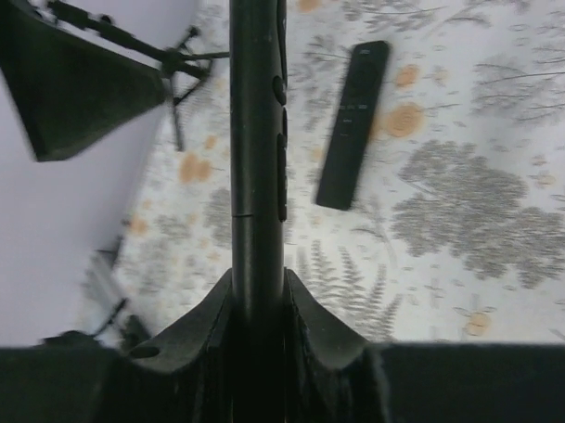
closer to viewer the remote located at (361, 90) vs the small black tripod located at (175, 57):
remote
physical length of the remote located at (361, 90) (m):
0.150
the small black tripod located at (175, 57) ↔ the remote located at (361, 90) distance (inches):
10.5
